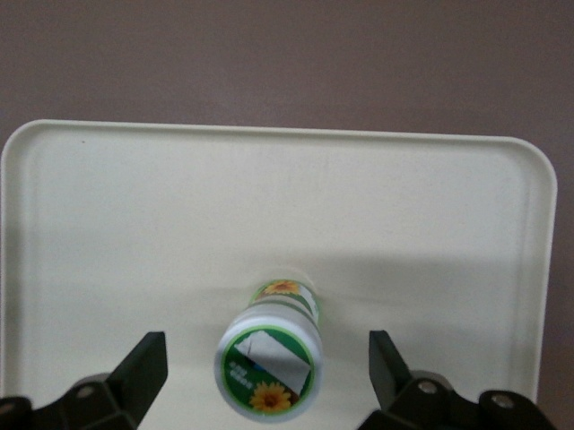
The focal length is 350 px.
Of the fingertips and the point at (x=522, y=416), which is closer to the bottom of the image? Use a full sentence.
The point at (x=522, y=416) is nearer the bottom of the image than the fingertips.
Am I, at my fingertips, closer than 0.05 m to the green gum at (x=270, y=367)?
Yes
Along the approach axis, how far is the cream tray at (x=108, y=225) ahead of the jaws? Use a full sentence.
The remaining forward travel before the fingers are even with the cream tray at (x=108, y=225) is 10.7 cm.
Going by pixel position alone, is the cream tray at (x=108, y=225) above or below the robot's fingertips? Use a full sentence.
The cream tray at (x=108, y=225) appears above the robot's fingertips in the image.
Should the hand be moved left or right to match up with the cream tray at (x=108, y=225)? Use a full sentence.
The cream tray at (x=108, y=225) is positioned to the gripper's left.
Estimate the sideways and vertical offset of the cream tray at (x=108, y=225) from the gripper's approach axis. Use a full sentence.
Aligning the claw with the cream tray at (x=108, y=225) in the gripper's own frame takes 12.7 cm left and 3.3 cm up.
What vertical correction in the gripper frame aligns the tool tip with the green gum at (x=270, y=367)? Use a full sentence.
The up/down move of the end effector in its own frame that lines it up with the green gum at (x=270, y=367) is 2.3 cm down.
